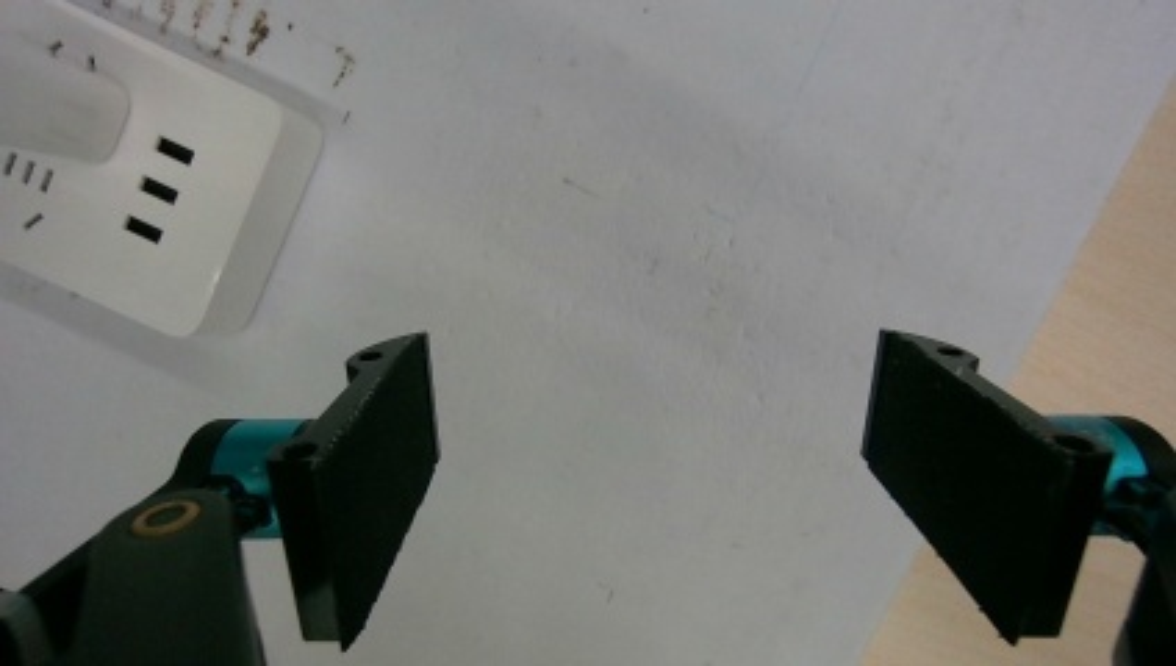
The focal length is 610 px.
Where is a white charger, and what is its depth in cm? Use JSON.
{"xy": [156, 159], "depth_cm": 19.4}
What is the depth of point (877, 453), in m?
0.11
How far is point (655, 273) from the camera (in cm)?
22.6
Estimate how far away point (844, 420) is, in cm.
23.0
